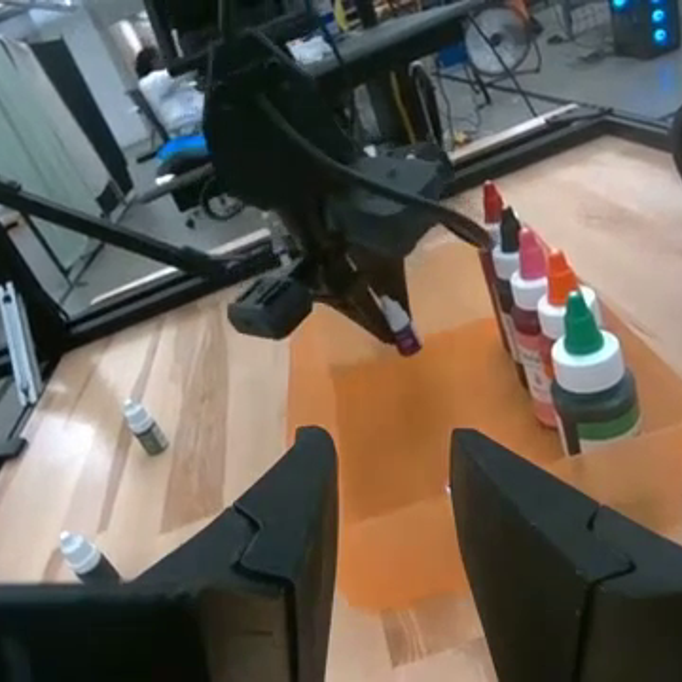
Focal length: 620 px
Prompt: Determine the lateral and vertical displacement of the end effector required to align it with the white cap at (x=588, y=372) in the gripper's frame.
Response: 9.0cm right and 4.1cm down

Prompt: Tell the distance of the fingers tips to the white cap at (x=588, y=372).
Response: 16.4cm

